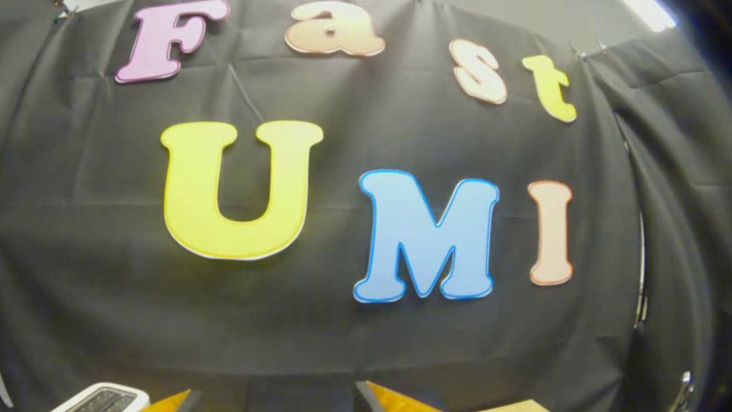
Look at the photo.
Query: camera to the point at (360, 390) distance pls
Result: 12.9 centimeters
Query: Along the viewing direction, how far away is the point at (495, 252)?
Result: 76.4 centimeters
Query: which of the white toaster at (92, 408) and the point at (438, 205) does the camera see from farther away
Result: The point at (438, 205)
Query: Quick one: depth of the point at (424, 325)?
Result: 69.8 centimeters
